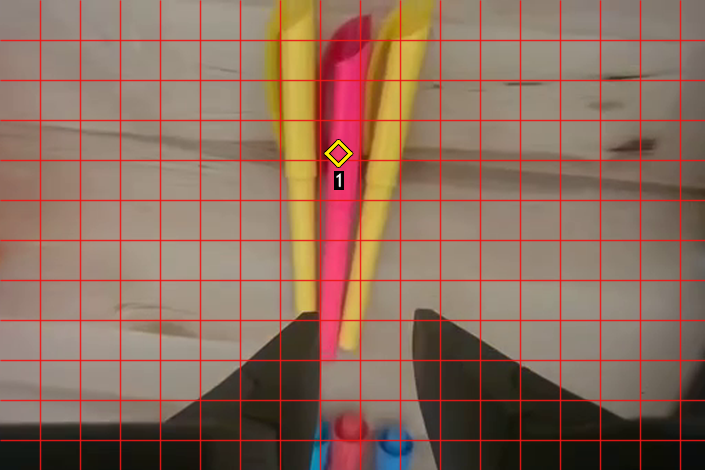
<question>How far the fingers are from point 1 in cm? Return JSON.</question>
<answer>{"result_cm": 7.4}</answer>
